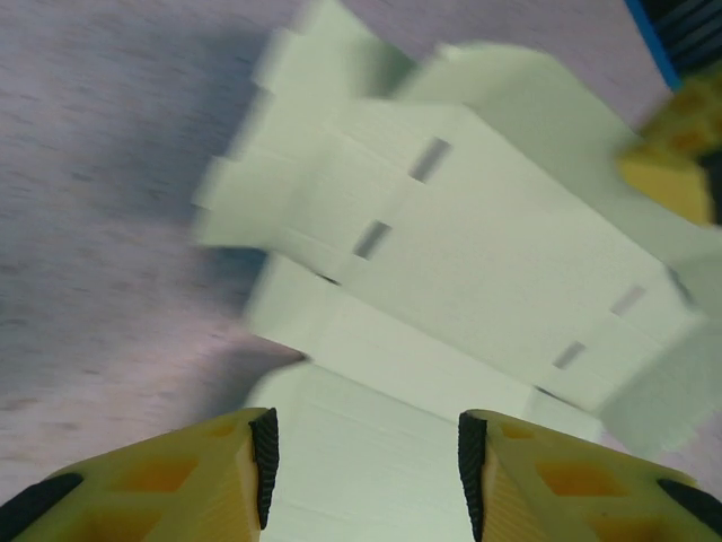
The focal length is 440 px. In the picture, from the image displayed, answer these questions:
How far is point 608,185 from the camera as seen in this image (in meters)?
0.192

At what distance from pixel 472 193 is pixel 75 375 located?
18.4 centimetres

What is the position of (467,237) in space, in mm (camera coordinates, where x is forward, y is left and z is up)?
(213, -52, 16)

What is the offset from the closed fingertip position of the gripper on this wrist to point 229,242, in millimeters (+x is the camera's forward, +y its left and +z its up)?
(83, 54, 46)

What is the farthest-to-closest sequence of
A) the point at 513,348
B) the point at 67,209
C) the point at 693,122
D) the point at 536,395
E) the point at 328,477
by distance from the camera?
the point at 536,395, the point at 513,348, the point at 328,477, the point at 67,209, the point at 693,122

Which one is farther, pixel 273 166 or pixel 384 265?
pixel 384 265

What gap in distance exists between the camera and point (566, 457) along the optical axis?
0.068 meters

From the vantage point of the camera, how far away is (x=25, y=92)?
19.0cm

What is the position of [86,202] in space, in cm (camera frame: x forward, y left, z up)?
(19.0, 12.0, 3.0)

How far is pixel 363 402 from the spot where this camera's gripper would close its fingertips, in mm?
137

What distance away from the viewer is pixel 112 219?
193 millimetres

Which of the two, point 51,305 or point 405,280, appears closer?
point 51,305

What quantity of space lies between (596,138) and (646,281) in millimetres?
103

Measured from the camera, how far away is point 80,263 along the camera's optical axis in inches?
7.22

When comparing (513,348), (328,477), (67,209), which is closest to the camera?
(67,209)

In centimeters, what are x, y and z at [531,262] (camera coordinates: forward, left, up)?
(22.2, -8.6, 0.4)

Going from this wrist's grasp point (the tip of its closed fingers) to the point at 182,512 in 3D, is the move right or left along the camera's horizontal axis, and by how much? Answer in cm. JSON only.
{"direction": "left", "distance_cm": 2.4}

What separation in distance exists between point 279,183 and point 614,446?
0.290m

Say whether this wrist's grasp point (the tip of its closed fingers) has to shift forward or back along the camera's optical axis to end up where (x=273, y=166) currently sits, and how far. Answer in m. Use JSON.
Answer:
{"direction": "forward", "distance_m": 0.074}

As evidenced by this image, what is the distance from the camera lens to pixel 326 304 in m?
0.217

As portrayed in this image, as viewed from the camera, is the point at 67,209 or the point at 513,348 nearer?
the point at 67,209

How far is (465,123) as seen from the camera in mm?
184

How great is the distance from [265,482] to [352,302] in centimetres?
14.2

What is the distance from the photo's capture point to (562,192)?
0.202m

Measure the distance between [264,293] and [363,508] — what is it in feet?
0.383

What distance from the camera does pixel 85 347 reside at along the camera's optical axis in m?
0.176
